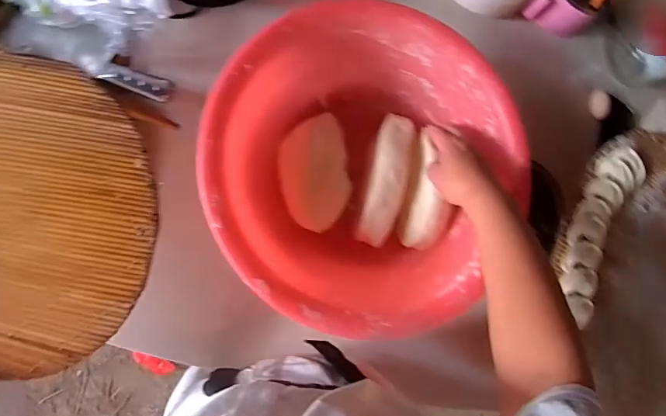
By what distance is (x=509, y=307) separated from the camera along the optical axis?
1.242ft

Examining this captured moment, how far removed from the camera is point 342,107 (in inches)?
25.87

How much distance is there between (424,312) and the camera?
484 millimetres

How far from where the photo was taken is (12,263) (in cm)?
41.2

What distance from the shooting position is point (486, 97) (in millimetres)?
546

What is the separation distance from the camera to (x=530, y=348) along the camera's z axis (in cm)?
34.4

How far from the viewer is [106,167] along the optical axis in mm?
458

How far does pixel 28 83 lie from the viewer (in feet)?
1.442

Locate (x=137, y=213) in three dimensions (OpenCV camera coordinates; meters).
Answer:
(-0.203, 0.006, 0.467)

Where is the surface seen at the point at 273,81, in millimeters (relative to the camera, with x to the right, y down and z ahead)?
(-64, -143, 523)

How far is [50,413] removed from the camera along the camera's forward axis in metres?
1.138
